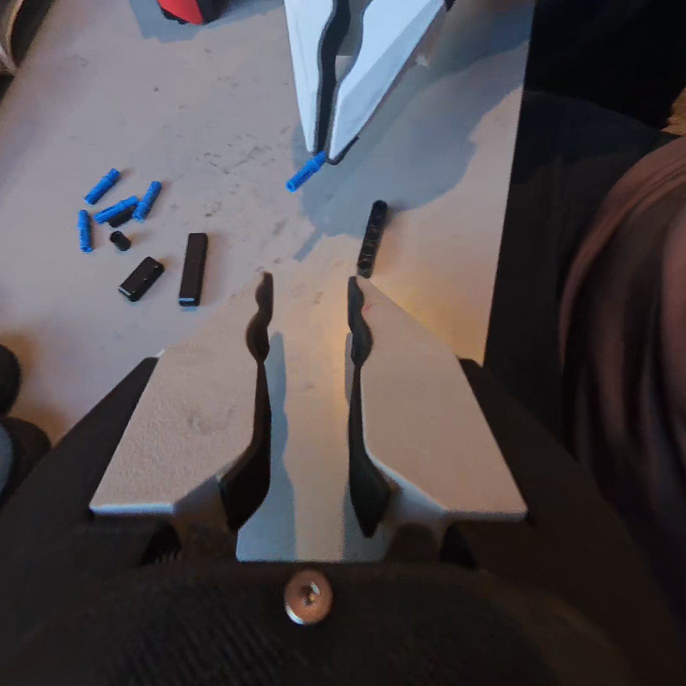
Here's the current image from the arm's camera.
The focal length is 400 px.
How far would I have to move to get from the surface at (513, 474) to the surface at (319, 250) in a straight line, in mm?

145 millimeters

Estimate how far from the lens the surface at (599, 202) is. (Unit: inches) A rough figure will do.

12 inches

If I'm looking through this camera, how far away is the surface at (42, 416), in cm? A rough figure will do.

17 centimeters

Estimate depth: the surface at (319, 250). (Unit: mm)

194 millimeters

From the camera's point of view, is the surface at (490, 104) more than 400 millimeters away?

no

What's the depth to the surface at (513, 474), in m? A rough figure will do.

0.07 meters

